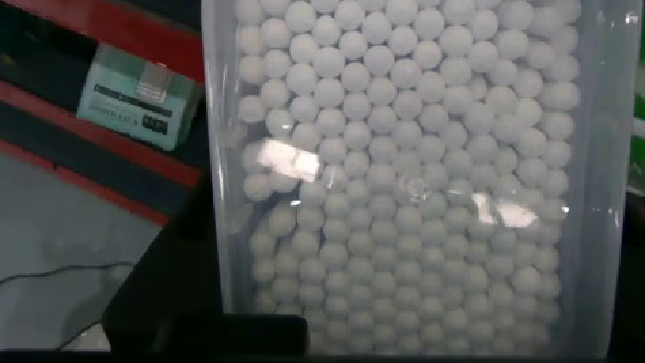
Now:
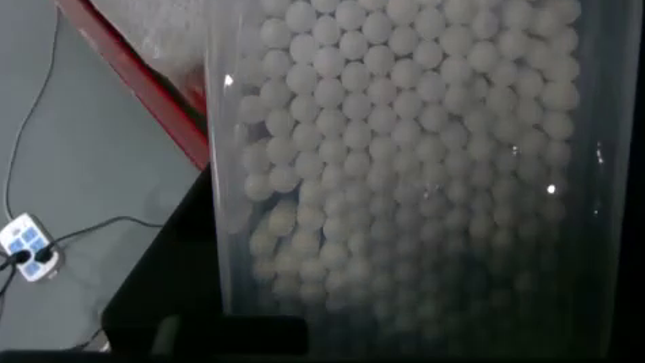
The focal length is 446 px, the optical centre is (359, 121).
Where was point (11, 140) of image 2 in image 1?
out of view
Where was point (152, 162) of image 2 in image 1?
[33, 208]
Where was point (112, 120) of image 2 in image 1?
out of view
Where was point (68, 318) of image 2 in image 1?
out of view
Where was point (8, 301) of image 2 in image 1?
out of view
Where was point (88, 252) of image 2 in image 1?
out of view
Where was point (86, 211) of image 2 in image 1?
out of view
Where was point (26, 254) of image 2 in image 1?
out of view
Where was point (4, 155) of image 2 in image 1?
out of view
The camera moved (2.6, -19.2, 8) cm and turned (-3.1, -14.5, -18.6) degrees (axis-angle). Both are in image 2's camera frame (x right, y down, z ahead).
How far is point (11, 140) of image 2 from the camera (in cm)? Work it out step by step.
Same point in image 1: out of view, so can't triangulate
Estimated depth ≈ 127.5 cm
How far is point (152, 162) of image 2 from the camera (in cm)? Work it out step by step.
Same point in image 1: (33, 208)
Lens distortion: small
Corrected for the turn = (33, 208) rotated by (3.1, 14.5, 18.6) degrees = (176, 97)
Shift in y = 97 - 162 = -65 px
Pixels from centre = 97 - 121 = -24 px
Depth = (focal length * move down - pixels from centre * move ahead) / shift = (446 * (-19.2) - (-24) * 8) / (-65) = (-8563.2 - (-192)) / (-65) = -8371.2 / (-65) = 128.8 cm
